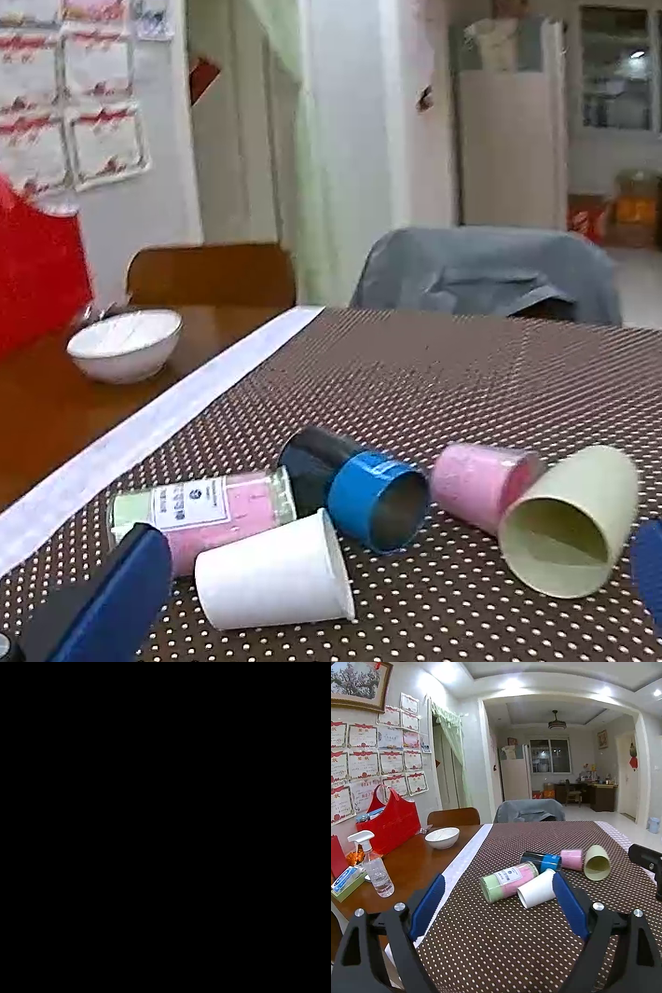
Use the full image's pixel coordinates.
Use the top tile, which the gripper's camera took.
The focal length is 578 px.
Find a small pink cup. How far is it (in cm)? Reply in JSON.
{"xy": [483, 482], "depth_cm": 39.6}
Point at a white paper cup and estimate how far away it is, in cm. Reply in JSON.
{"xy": [274, 575], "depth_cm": 31.5}
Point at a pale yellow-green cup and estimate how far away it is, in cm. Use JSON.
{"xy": [570, 534], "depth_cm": 38.6}
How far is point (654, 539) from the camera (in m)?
0.099
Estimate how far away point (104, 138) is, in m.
1.250
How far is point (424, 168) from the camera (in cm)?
289.2
